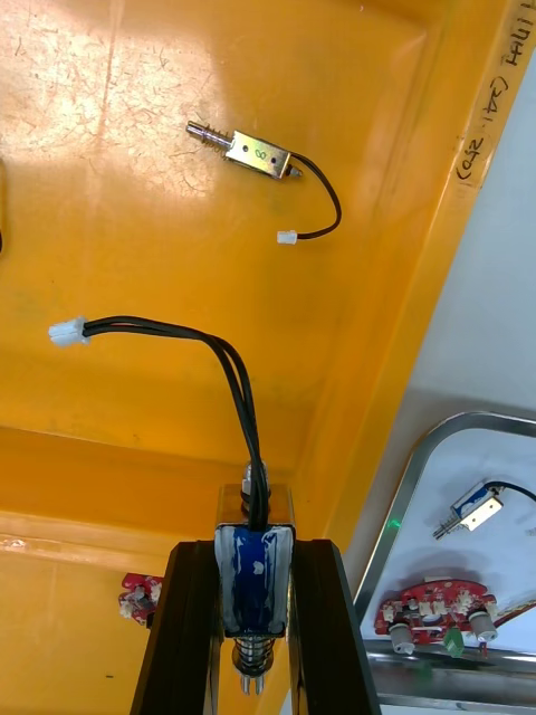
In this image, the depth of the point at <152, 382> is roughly 27.1 centimetres.
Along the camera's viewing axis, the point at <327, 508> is 23.4 centimetres out.
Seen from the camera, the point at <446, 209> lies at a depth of 18.1 centimetres.
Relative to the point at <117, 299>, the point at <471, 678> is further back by 11.0 centimetres.
